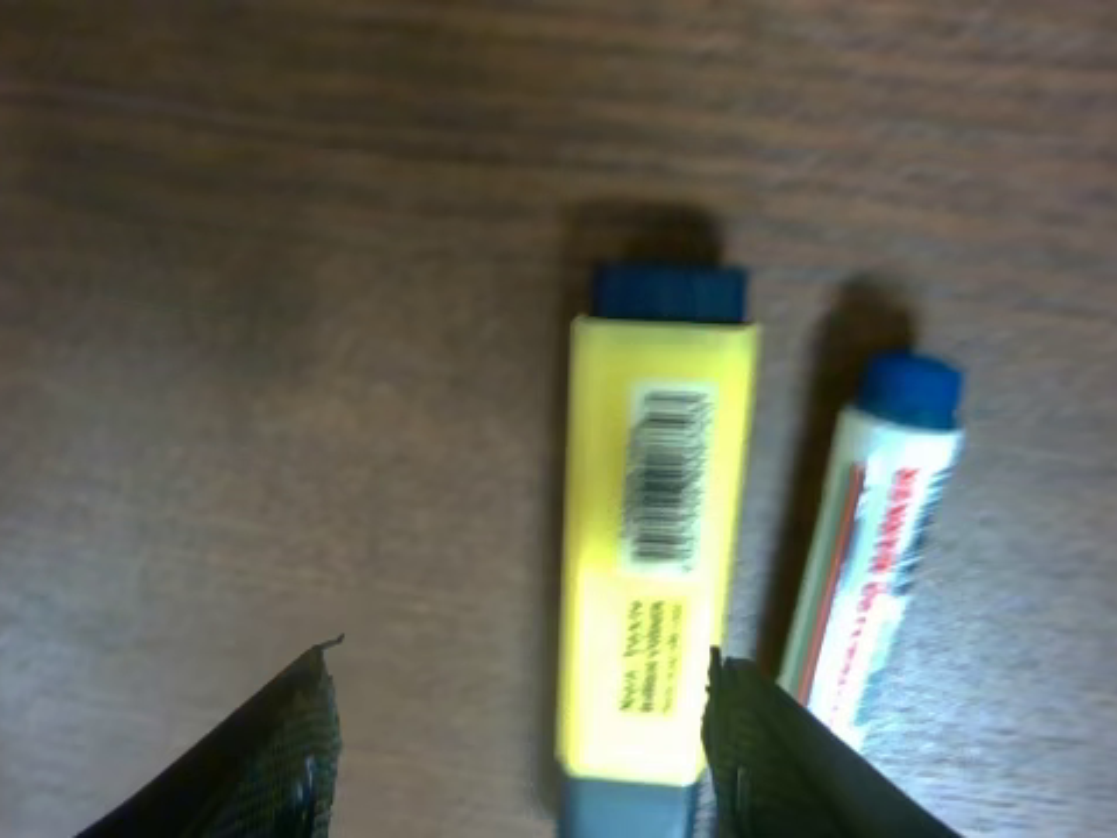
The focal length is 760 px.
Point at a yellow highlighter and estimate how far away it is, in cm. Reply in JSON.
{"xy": [664, 336], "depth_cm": 10.4}
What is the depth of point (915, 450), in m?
0.105
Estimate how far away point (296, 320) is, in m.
0.124
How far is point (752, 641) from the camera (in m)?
0.133
